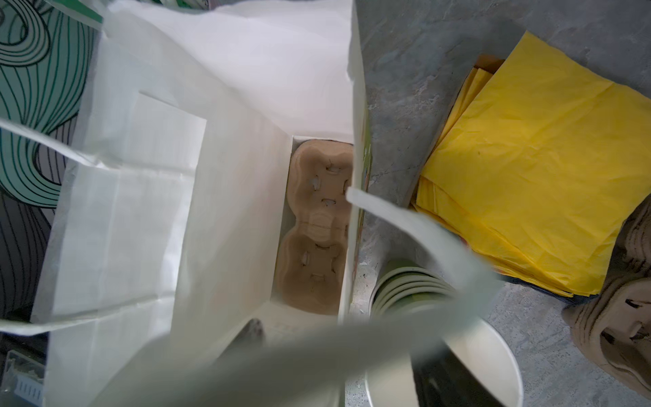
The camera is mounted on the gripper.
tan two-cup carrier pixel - 317,225
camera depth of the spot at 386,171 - 344 millimeters
